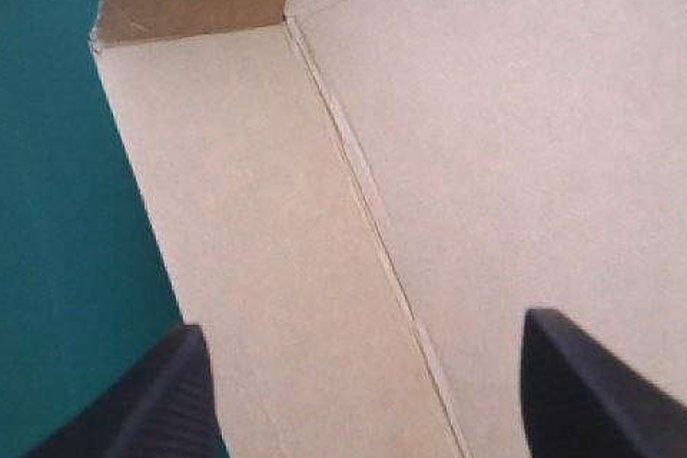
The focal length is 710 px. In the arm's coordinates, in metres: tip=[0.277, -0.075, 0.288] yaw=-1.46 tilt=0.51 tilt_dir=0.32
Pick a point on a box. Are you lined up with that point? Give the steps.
Box: pixel (560, 115)
Spot straight below the gripper: (414, 308)
Offset right in the picture ≈ 0.072 m
Offset up in the picture ≈ 0.089 m
Picture right, in the arm's axes = (cos(yaw), sin(yaw)) = (cos(-1.46), sin(-1.46)) = (0.111, -0.994)
Picture up, in the arm's axes = (-sin(yaw), cos(yaw)) = (0.994, 0.111)
Move = offset right × picture right + offset up × picture up = 0.072 × (0.111, -0.994) + 0.089 × (0.994, 0.111) = (0.096, -0.062) m
New position = tip + move = (0.277, -0.075) + (0.096, -0.062) = (0.373, -0.137) m
Length of the move = √(0.096² + (-0.062)²) = 0.114 m
Lined up (within 0.02 m)? 0.114 ≥ 0.02, so no
